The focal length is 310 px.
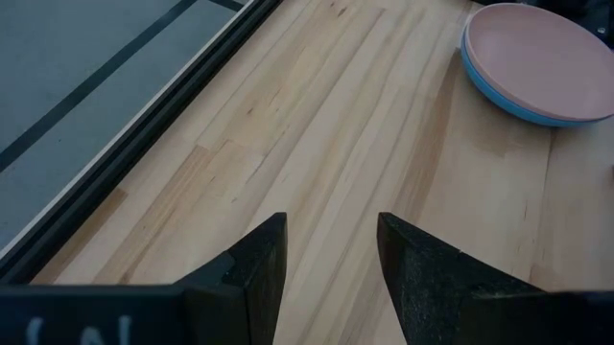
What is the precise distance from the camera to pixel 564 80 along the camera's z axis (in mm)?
400

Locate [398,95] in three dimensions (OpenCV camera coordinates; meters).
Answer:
(0.106, -0.096, 0.369)

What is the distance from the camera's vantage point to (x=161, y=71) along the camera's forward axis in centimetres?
148.4

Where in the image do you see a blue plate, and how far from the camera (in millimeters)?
[499, 99], 342 millimeters

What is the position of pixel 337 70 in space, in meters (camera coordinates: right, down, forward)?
(0.034, -0.130, 0.381)

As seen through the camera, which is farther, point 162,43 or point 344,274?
point 162,43

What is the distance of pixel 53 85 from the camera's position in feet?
4.599

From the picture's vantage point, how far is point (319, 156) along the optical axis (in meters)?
0.323

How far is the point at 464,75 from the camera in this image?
15.49 inches

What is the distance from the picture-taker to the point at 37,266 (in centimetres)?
25.2

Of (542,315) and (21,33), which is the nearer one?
(542,315)

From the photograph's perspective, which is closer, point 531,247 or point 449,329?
point 449,329

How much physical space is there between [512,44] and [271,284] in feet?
1.600

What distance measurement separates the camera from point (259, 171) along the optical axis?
0.311 m

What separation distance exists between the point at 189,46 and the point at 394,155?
156.6 cm

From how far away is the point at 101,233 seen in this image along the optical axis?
0.271m

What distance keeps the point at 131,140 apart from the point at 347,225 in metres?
0.225

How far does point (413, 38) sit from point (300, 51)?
0.510 ft
